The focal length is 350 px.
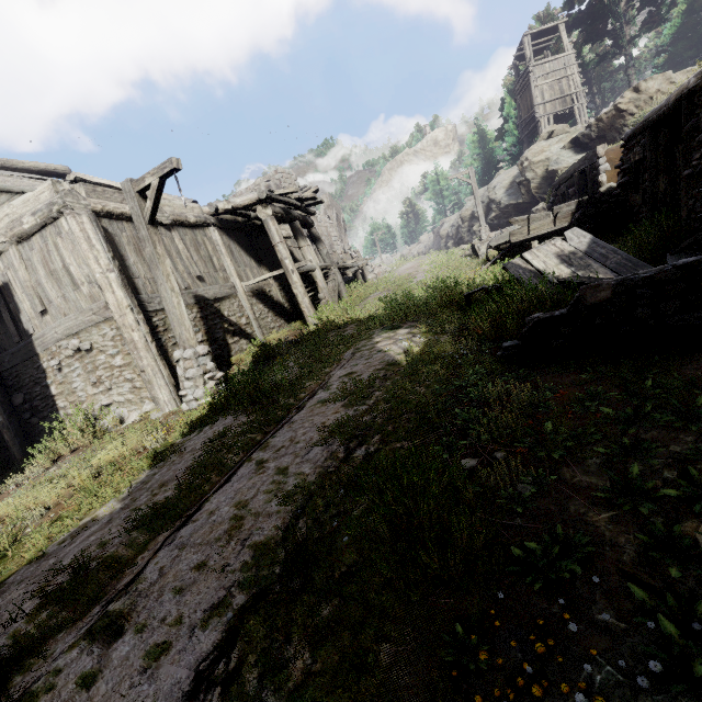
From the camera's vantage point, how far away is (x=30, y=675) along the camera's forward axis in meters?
2.27

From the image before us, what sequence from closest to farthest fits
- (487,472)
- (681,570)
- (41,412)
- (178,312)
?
(681,570) → (487,472) → (178,312) → (41,412)

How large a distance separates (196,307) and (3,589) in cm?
798

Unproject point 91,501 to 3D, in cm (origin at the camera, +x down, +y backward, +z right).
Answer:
(186, -434, -321)

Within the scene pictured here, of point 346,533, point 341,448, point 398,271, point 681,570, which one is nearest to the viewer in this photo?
point 681,570

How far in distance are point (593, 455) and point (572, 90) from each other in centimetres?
3458

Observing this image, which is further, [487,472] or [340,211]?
[340,211]

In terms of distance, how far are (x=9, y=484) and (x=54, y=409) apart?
3.03 m

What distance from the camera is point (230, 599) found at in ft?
7.38

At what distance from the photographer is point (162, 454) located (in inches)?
192

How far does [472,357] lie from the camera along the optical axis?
198 inches

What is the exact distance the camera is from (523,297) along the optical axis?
520 centimetres

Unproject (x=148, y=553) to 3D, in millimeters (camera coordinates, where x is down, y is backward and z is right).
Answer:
(1788, -3102, -1788)

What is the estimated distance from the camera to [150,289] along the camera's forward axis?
9000 mm

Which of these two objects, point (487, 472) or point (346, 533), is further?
point (487, 472)

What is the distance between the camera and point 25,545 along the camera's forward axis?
3.93 meters

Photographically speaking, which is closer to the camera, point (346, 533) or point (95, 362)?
point (346, 533)

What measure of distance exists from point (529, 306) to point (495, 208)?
2372 cm

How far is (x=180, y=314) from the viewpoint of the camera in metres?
7.47

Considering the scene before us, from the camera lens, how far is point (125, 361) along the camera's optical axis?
813 cm

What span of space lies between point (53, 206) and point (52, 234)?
24.9 inches

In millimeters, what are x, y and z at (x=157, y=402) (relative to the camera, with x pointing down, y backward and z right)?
(1159, -7977, -4400)

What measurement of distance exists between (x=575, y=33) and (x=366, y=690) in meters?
59.9
